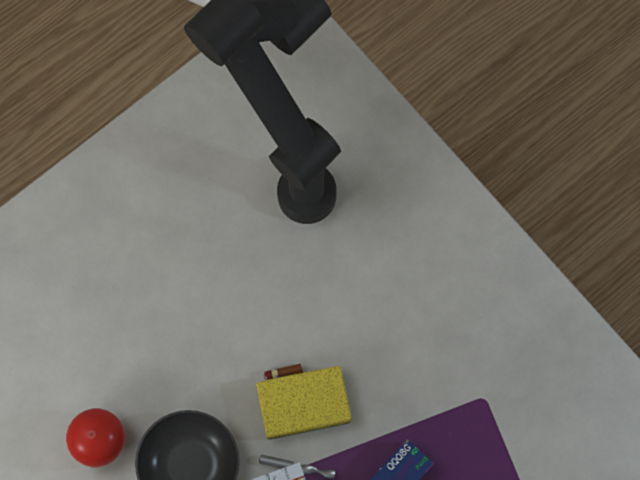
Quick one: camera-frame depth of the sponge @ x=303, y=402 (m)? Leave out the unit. 1.88
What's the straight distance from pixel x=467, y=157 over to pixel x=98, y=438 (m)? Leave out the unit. 1.10
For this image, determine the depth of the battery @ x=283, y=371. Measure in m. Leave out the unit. 1.91
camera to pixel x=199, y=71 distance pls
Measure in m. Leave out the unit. 2.03
